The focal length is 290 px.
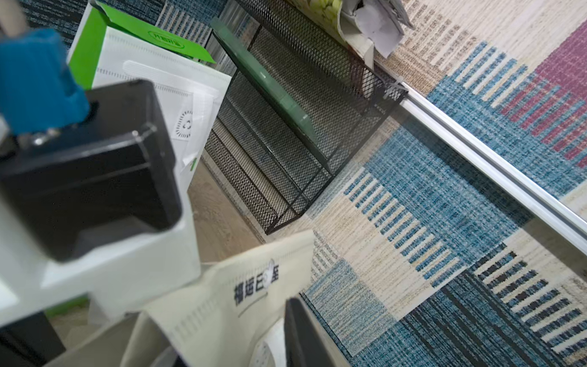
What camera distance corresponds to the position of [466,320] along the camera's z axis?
515 mm

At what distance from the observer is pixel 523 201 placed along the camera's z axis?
1.428 feet

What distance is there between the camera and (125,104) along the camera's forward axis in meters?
0.059

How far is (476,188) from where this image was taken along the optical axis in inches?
19.30

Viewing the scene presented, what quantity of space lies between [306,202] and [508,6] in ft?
1.399

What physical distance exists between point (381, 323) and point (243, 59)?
1.643ft

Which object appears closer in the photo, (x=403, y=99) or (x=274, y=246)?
(x=274, y=246)

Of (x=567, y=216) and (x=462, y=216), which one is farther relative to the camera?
(x=462, y=216)

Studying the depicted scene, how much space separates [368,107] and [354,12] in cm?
18.8

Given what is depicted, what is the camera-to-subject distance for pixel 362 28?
0.366 metres

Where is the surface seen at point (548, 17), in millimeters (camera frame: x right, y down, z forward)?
(342, -213, 426)

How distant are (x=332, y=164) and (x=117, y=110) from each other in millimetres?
516

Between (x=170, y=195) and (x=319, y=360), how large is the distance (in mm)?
50

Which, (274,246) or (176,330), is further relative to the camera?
(274,246)

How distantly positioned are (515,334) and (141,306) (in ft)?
1.892

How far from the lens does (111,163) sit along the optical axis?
0.165 feet

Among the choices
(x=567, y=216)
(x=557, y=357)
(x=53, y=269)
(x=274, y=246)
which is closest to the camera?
(x=53, y=269)

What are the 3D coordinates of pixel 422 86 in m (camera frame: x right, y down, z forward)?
(0.211, -0.153, 0.502)

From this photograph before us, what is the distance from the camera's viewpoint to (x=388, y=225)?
0.552m

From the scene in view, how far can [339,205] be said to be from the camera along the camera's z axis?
58.7cm

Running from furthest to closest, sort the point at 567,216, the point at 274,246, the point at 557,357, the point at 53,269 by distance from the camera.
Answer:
the point at 557,357 > the point at 567,216 > the point at 274,246 > the point at 53,269

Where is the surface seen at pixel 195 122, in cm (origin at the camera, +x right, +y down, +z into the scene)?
(-8.9, -5.2, 24.8)

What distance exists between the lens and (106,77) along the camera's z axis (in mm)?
178
